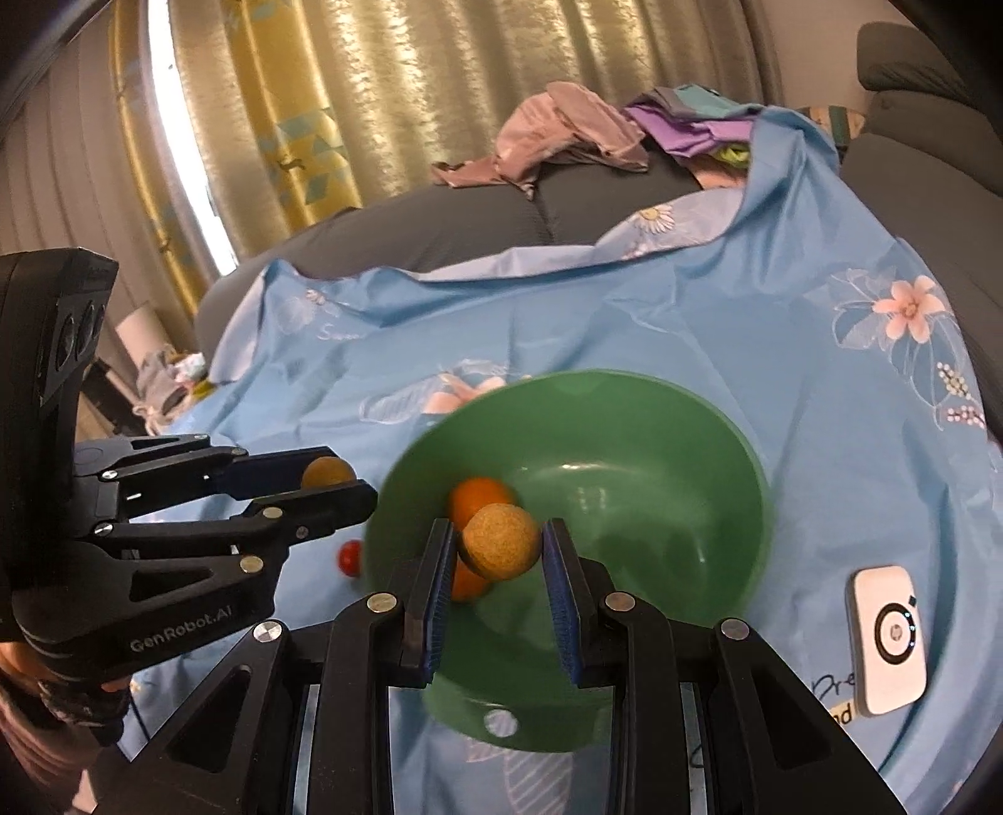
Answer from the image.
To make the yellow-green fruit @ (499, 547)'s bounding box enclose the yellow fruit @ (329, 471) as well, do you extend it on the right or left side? left
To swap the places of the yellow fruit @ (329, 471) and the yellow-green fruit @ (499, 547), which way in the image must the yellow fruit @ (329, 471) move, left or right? right
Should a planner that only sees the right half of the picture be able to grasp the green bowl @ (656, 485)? yes
